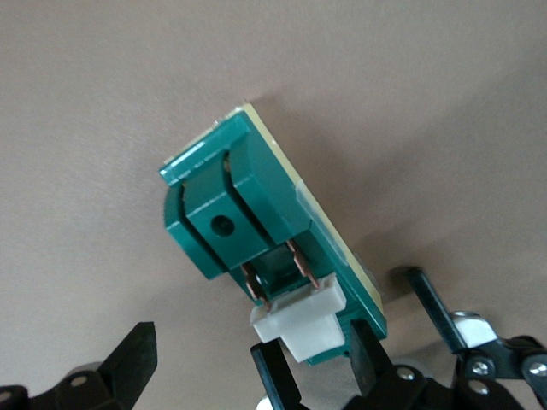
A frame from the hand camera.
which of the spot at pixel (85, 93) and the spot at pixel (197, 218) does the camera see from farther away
The spot at pixel (85, 93) is deeper.

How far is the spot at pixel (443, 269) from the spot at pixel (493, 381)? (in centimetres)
Best guess: 7.3cm.

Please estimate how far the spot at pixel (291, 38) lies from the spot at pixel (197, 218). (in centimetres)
The distance is about 8.0cm.

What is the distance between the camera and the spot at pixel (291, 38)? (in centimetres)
It's about 13.1cm away.

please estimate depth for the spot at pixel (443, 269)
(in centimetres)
16.3cm from the camera.

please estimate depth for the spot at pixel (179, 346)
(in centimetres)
20.8cm or so.

